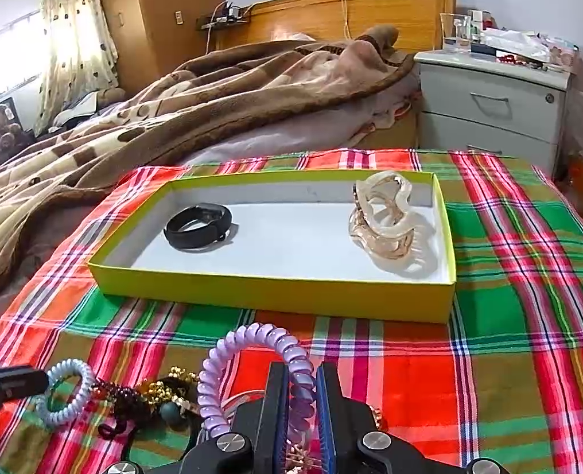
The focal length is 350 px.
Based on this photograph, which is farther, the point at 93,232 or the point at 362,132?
the point at 362,132

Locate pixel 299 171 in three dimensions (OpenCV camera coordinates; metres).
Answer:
(0.008, -0.063, 0.333)

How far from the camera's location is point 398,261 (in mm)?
250

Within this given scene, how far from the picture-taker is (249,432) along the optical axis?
7.7 centimetres

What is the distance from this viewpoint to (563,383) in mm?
145

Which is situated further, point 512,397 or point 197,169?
point 197,169

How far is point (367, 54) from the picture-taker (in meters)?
0.85

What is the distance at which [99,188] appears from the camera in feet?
1.79

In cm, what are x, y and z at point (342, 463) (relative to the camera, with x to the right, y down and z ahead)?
(1.1, 5.0, 6.6)

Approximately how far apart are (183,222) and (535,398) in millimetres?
326

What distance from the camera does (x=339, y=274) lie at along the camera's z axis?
24.8cm

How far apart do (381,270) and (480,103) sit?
736mm

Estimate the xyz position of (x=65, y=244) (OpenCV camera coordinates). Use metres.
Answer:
(-0.273, 0.001, 0.365)

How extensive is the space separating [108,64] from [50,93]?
1.573 ft

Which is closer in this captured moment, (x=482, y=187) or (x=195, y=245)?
(x=195, y=245)

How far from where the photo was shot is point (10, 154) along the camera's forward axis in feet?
5.10

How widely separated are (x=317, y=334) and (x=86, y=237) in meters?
0.30

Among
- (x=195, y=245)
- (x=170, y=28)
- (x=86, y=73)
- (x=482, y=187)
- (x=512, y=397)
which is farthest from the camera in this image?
(x=86, y=73)

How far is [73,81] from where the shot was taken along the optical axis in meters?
2.02

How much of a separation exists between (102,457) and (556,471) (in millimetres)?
247

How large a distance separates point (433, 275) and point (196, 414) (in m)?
0.18

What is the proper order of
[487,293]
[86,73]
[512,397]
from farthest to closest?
[86,73] → [487,293] → [512,397]

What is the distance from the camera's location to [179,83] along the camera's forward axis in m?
1.27
